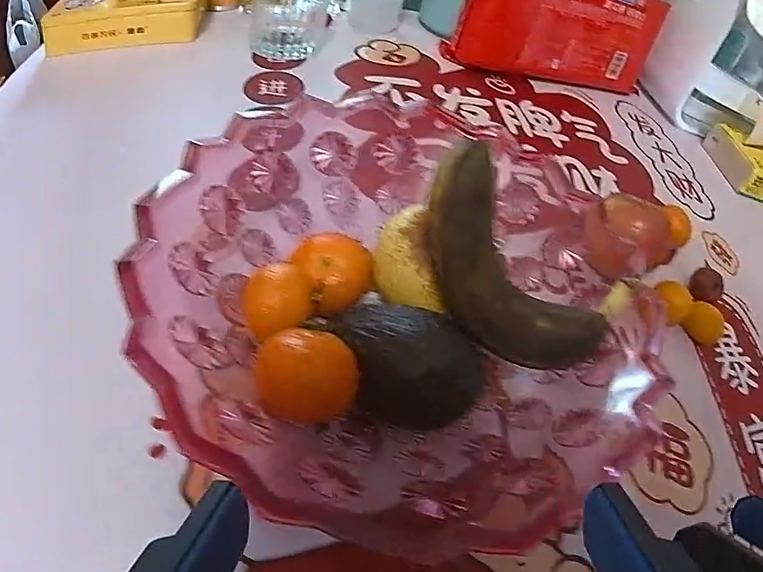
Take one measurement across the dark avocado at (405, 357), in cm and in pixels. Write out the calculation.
Actual size ~ 7.3 cm
Endpoints: (369, 296), (446, 425)
Apparent size = sqrt((446 - 369)**2 + (425 - 296)**2) = 150 px
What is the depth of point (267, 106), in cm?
37.9
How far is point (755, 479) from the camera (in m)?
0.30
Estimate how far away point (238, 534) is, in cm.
10.8
